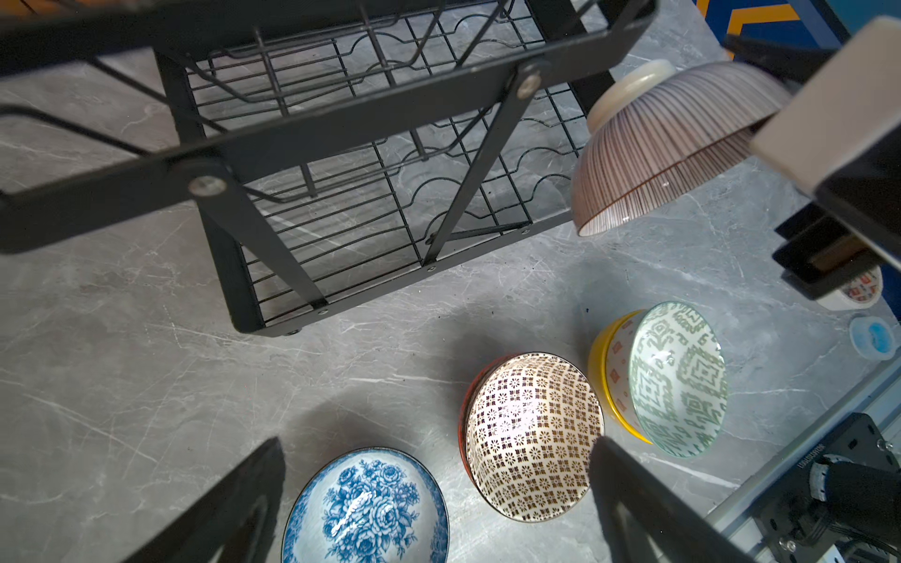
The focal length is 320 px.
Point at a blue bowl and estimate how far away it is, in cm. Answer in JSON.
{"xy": [367, 513], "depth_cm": 27.2}
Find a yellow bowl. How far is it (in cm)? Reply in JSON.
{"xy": [602, 343], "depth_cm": 29.3}
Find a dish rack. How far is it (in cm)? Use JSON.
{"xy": [383, 133], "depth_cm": 9.6}
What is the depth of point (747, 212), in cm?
41.8
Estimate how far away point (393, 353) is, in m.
0.311
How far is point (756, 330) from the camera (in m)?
0.383
